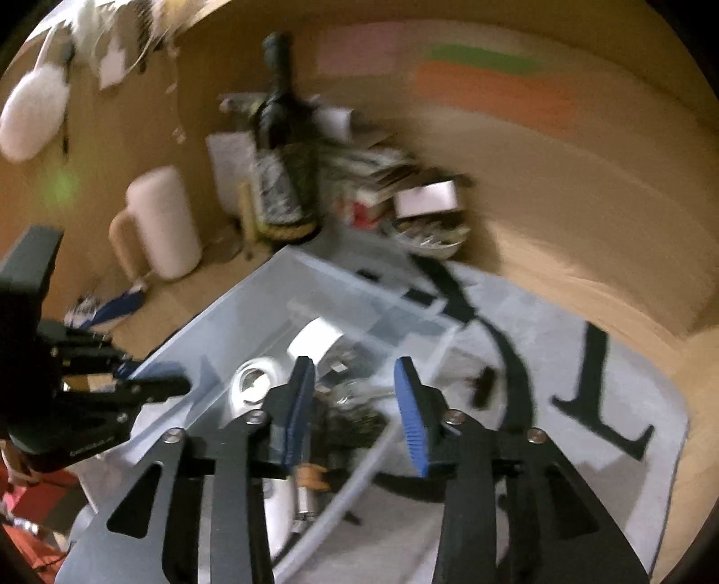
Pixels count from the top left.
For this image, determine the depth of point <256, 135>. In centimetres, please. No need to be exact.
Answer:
The camera is 25 cm from point <256, 135>.
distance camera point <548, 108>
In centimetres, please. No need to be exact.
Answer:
Approximately 20 cm.
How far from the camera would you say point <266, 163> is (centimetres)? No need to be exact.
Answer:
I'd say 26 cm.
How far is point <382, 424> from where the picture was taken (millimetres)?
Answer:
Close to 188 mm.
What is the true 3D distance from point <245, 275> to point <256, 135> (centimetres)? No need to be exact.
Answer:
That's roughly 18 cm.
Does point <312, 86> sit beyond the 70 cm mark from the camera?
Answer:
nope
